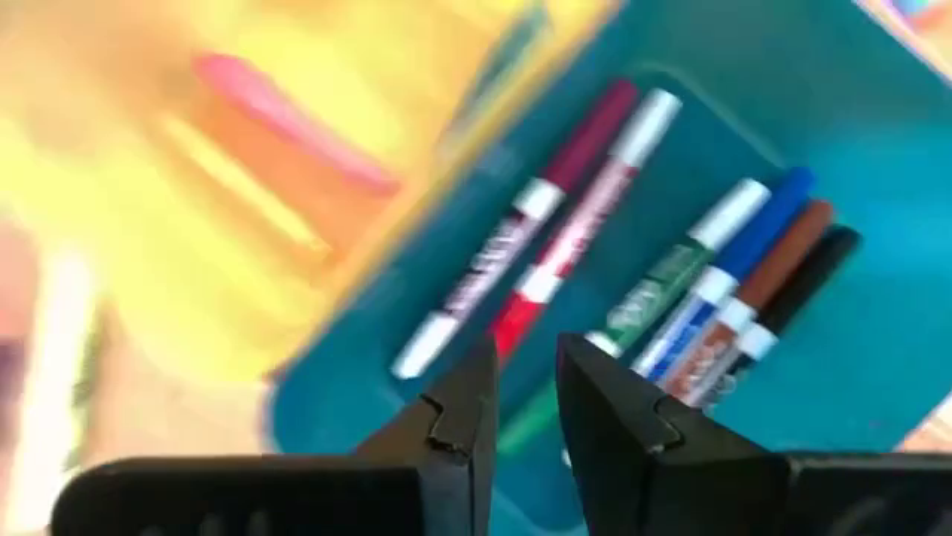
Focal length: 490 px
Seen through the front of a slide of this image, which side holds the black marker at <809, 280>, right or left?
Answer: Right
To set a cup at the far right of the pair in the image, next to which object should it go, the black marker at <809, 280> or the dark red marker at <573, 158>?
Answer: The black marker
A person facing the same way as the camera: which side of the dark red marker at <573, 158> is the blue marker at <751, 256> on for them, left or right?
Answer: Right
